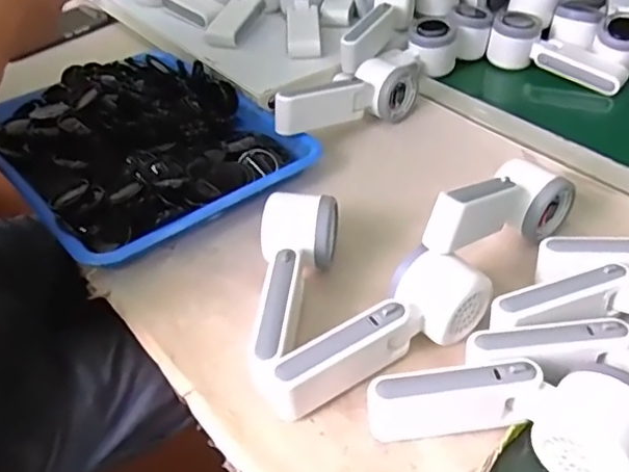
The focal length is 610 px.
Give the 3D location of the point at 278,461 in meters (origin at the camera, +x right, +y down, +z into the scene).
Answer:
(-0.022, 0.138, 0.374)

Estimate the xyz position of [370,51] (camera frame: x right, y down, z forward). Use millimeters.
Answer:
(67, -221, 728)

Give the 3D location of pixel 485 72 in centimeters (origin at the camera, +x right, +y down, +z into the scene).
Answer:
(22.5, -21.6, 79.7)

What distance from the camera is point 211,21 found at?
769mm

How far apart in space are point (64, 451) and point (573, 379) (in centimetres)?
47.1

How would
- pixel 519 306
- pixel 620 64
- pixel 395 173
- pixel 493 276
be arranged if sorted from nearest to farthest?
pixel 519 306
pixel 493 276
pixel 395 173
pixel 620 64

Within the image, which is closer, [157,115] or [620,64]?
[157,115]

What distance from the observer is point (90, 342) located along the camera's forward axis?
64.0 cm

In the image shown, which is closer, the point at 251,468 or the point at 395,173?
the point at 251,468

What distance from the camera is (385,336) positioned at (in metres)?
0.395

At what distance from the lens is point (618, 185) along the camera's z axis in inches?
22.03

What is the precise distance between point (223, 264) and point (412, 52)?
387 millimetres

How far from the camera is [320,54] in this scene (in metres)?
0.729

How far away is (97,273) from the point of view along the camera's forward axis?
51.1cm

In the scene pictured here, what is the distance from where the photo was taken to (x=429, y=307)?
0.411 m

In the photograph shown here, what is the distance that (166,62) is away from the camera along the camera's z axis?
2.354ft

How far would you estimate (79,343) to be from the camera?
63.4 centimetres

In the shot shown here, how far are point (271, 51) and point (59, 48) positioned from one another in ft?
1.117

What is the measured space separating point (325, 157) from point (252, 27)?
263 millimetres

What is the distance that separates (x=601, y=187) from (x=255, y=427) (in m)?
0.386

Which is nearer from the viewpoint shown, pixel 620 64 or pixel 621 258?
pixel 621 258

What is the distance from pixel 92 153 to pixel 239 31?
0.261 m

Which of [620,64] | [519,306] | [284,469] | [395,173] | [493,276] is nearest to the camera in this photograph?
[284,469]
